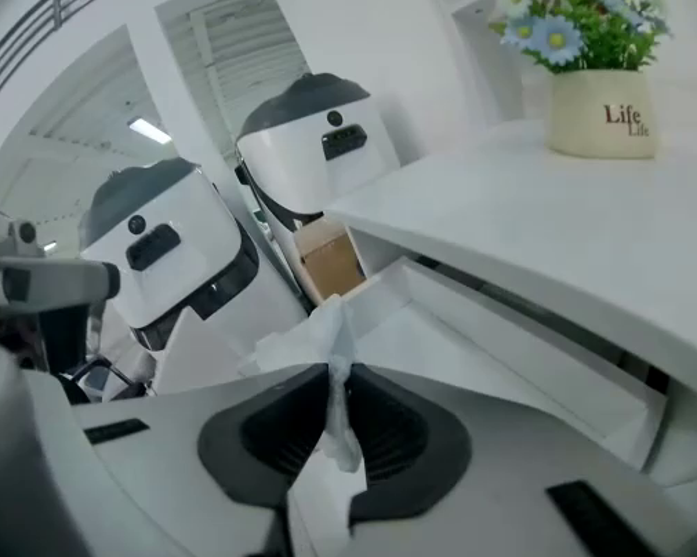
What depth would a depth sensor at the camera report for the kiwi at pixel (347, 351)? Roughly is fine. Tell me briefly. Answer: This photo doesn't show any kiwi.
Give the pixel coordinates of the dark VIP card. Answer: I can't spot any dark VIP card.
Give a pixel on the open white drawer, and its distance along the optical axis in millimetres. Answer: (525, 359), 171 mm
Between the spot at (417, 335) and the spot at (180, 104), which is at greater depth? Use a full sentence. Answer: Between the spot at (180, 104) and the spot at (417, 335), the one that lies farther from the camera is the spot at (180, 104).
